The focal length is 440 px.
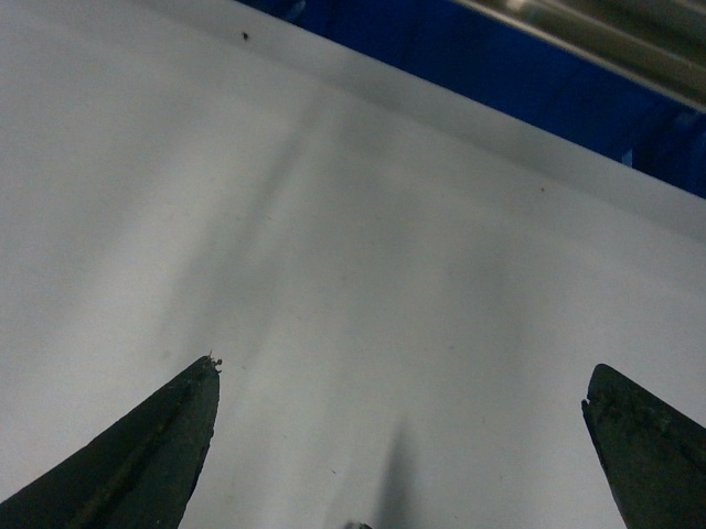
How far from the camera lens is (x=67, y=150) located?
8.45 inches

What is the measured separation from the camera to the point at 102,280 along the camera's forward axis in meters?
0.194

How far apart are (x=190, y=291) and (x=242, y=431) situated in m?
0.066

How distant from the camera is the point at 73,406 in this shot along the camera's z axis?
6.82 inches

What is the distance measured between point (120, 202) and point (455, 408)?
0.183 metres

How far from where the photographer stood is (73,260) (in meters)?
0.195

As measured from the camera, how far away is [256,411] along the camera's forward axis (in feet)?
0.604

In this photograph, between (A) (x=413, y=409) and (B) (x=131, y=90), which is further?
(B) (x=131, y=90)

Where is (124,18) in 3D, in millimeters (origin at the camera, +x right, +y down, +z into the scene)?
(-135, -146, 251)

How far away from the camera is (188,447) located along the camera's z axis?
84 mm

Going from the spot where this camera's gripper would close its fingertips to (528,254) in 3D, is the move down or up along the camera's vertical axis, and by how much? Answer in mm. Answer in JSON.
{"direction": "up", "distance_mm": 33}

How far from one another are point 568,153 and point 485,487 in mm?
202

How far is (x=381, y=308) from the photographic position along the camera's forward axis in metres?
0.212

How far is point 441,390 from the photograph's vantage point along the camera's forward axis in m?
0.202

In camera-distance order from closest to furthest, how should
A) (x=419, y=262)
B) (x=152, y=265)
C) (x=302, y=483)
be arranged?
(x=302, y=483) → (x=152, y=265) → (x=419, y=262)

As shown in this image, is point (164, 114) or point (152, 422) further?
point (164, 114)

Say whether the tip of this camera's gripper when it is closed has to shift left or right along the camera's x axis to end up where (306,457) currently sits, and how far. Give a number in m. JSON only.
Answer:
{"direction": "left", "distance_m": 0.032}

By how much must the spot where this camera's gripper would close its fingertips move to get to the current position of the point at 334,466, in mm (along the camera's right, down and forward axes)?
(-20, 57, 80)

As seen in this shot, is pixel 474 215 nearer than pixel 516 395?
No

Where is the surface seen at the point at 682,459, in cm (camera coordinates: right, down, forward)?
(5.3, 3.1, 7.3)

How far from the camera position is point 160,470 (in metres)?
0.075

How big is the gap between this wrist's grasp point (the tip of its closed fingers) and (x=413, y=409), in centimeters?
10.3

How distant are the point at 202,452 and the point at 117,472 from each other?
2.8 centimetres

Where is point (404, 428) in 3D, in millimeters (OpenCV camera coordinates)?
(19, 68, 192)

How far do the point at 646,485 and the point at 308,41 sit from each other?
276 millimetres

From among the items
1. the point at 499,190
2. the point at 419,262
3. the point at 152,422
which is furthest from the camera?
the point at 499,190

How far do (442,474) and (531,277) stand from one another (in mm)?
111
